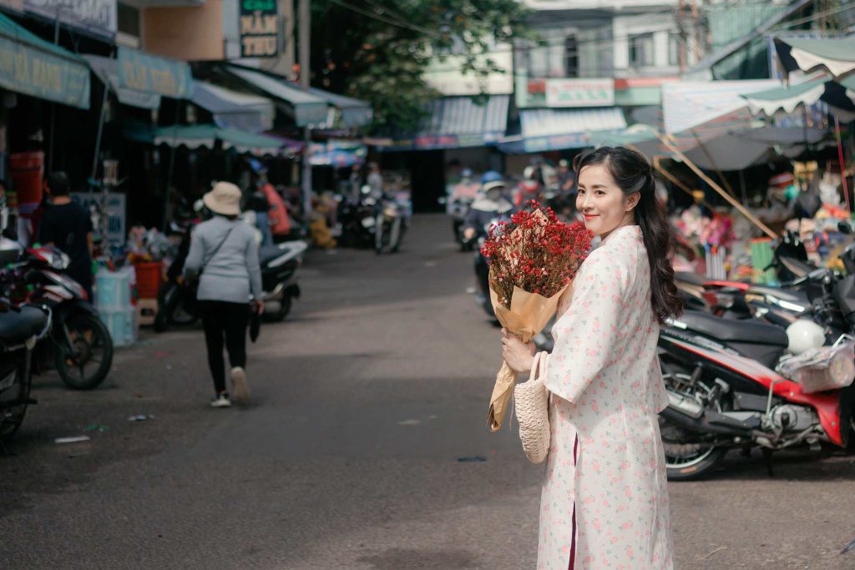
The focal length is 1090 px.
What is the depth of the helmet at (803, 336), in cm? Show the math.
Edge pixels: (786, 336), (825, 336)
Actual span: about 22.3 cm
Span in the image = 825 - 786 = 39 px
Depth = focal length * actual span / span in the image = 1090 * 22.3 / 39 = 623.3 cm
